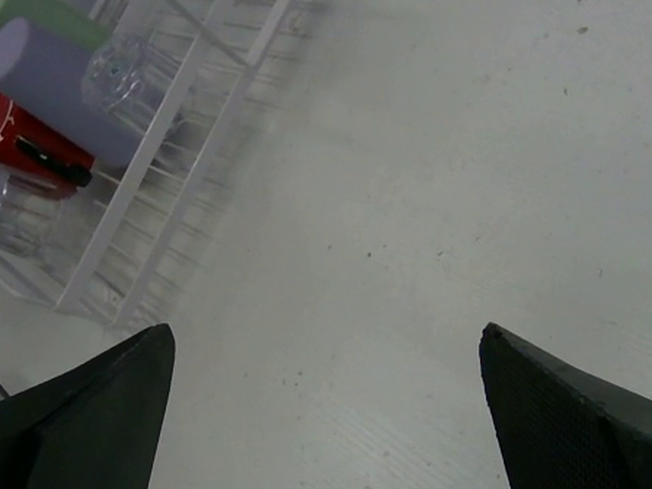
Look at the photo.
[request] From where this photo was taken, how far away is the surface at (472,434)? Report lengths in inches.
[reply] Maybe 13.2 in.
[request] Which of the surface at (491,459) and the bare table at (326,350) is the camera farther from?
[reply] It's the bare table at (326,350).
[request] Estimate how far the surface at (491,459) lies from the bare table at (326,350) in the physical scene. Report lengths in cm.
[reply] Looks like 13.3 cm.
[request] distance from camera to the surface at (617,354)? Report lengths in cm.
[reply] Somewhere near 31.0 cm.
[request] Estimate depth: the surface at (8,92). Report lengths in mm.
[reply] That's 455 mm.
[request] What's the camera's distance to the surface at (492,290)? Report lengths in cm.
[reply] It's about 35.8 cm away.
